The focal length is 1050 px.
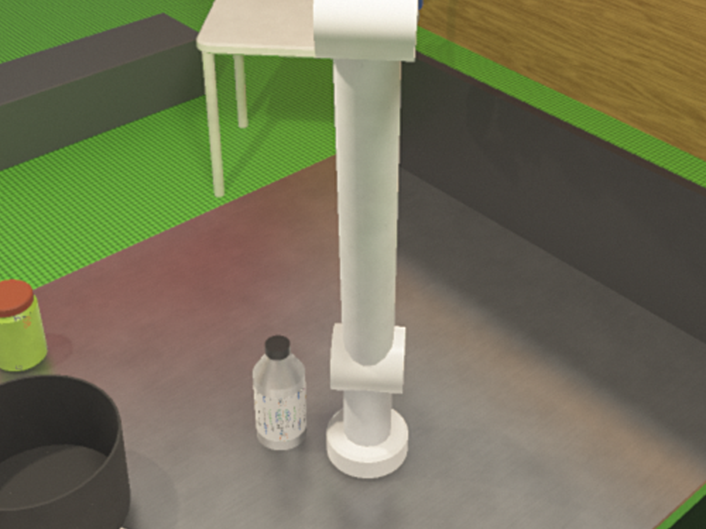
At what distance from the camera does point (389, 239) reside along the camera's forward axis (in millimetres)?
1029

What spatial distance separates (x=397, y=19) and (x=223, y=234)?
88.7cm

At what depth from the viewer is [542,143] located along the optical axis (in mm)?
1535

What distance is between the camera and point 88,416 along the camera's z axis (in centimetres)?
126.1

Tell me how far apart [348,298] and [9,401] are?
439 millimetres

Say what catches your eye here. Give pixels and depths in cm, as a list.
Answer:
- bottle [280, 395]: 124.4 cm
- jar [13, 325]: 135.7 cm
- pot [19, 467]: 127.1 cm

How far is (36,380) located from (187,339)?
26.7cm

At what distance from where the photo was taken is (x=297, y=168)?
2.983 meters

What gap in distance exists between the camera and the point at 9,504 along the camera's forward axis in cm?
122.7

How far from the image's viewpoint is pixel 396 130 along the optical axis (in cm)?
93.2

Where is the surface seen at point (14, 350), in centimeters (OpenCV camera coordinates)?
(-44.1, 11.2, 138.1)

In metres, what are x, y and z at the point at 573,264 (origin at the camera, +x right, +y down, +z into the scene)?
(0.334, 0.000, 1.590)

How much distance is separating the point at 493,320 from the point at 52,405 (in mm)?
608

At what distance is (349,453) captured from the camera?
1.249 m

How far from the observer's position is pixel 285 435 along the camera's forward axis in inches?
50.57
